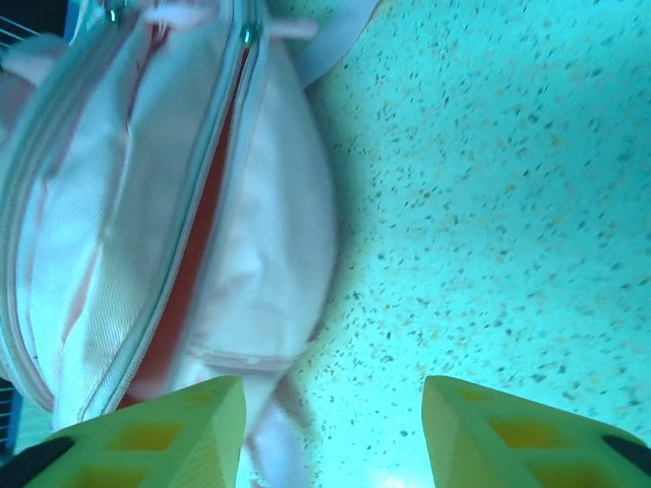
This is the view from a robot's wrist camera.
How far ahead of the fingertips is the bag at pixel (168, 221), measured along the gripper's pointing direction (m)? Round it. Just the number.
0.09
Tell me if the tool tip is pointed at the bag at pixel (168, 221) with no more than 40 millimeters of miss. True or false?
False.
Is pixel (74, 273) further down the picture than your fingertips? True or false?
False.
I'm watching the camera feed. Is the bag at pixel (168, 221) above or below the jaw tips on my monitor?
Above.
